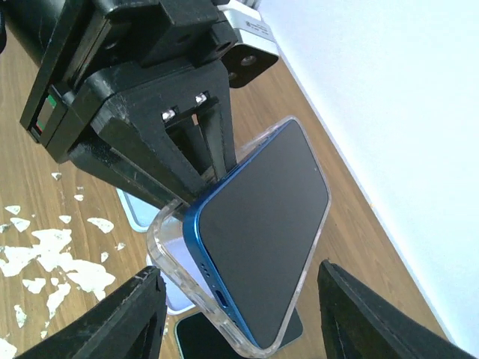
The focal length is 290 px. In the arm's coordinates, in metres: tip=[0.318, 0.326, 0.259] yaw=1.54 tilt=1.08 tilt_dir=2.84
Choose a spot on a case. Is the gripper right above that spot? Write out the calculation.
Case: pixel (165, 242)
Where the gripper would land: (223, 290)
Offset right in the picture ≈ -0.022 m
Offset up in the picture ≈ 0.018 m
Picture right, in the arm's axes = (cos(yaw), sin(yaw)) = (cos(1.54), sin(1.54)) = (0.031, 1.000)
Picture up, in the arm's axes = (-sin(yaw), cos(yaw)) = (-1.000, 0.031)
Move = offset right × picture right + offset up × picture up = -0.022 × (0.031, 1.000) + 0.018 × (-1.000, 0.031) = (-0.019, -0.021) m
Target = tip + move = (0.318, 0.326) + (-0.019, -0.021) = (0.299, 0.305) m
Distance to move = √((-0.019)² + (-0.021)²) = 0.028 m
Lined up (within 0.02 m)? 0.028 ≥ 0.02, so no
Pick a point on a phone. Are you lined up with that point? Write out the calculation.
Phone: pixel (251, 231)
Where the gripper would land: (223, 290)
Offset right in the picture ≈ 0.014 m
Offset up in the picture ≈ 0.026 m
Picture right, in the arm's axes = (cos(yaw), sin(yaw)) = (cos(1.54), sin(1.54)) = (0.031, 1.000)
Picture up, in the arm's axes = (-sin(yaw), cos(yaw)) = (-1.000, 0.031)
Move = offset right × picture right + offset up × picture up = 0.014 × (0.031, 1.000) + 0.026 × (-1.000, 0.031) = (-0.026, 0.015) m
Target = tip + move = (0.318, 0.326) + (-0.026, 0.015) = (0.292, 0.341) m
Distance to move = √((-0.026)² + 0.015²) = 0.030 m
Lined up (within 0.02 m)? 0.030 ≥ 0.02, so no
